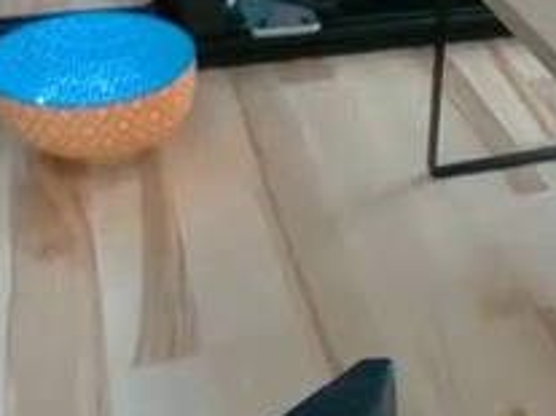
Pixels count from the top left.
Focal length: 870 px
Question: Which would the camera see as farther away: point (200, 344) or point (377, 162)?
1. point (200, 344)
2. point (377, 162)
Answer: 2. point (377, 162)

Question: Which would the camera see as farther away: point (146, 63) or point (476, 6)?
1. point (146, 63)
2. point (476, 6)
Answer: 2. point (476, 6)

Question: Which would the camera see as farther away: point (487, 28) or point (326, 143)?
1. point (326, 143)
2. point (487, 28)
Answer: 2. point (487, 28)

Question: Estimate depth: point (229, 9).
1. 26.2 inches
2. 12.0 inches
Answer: 1. 26.2 inches

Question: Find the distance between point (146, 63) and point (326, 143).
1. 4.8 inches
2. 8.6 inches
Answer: 1. 4.8 inches

